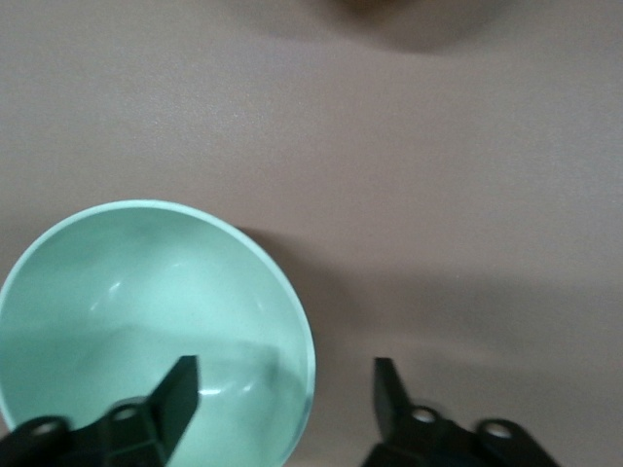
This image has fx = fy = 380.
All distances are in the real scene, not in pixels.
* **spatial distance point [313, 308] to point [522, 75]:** 15.6 cm
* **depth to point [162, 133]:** 19.5 cm
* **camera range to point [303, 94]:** 18.9 cm
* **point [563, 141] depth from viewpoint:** 18.4 cm
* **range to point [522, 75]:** 18.3 cm
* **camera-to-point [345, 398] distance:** 20.2 cm
